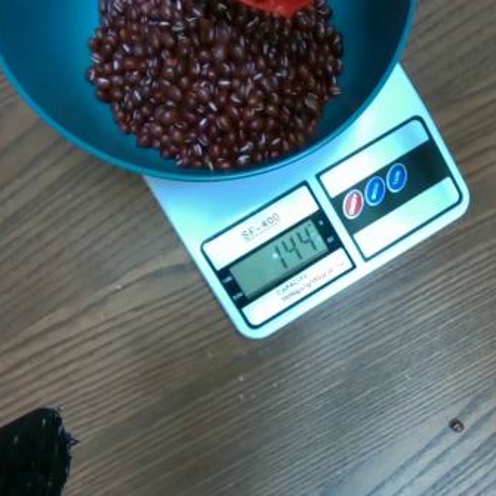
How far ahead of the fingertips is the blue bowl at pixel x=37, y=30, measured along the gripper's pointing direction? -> 15.8cm.
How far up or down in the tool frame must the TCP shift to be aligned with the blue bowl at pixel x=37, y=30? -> Up 7.4cm.
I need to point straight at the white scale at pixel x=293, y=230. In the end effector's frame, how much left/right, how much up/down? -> Left 0.5cm; down 2.5cm.
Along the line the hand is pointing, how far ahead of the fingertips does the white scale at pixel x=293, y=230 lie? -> 17.5cm.
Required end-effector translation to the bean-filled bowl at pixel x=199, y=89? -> Left 4.7cm; up 4.9cm; forward 15.7cm.
